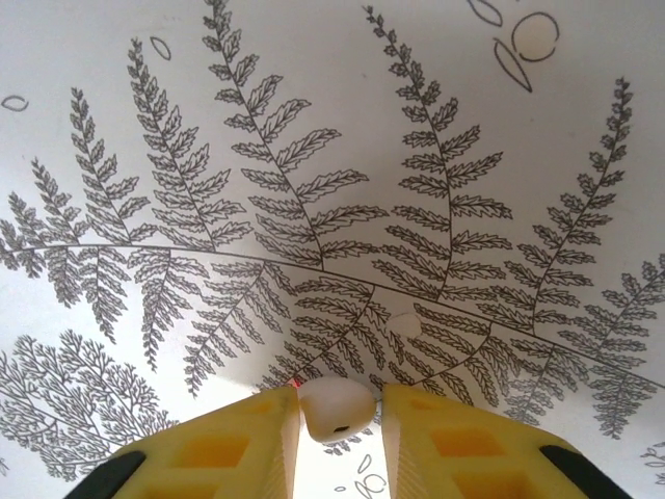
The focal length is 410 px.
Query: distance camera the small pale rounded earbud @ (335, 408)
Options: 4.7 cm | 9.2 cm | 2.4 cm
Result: 9.2 cm
